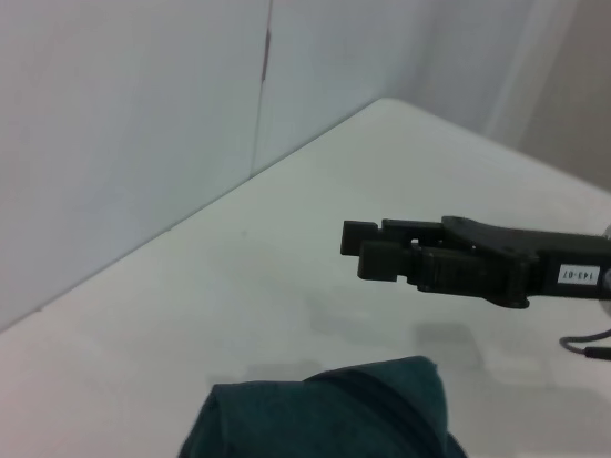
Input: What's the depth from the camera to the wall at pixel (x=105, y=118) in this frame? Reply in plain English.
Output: In camera coordinates, the wall at pixel (x=105, y=118) has a depth of 445 millimeters.
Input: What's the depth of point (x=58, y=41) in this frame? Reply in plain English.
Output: In camera coordinates, point (x=58, y=41) has a depth of 384 millimeters.
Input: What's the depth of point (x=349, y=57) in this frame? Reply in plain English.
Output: In camera coordinates, point (x=349, y=57) has a depth of 684 millimeters.
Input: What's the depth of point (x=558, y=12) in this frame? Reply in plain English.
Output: In camera coordinates, point (x=558, y=12) has a depth of 1222 millimeters.
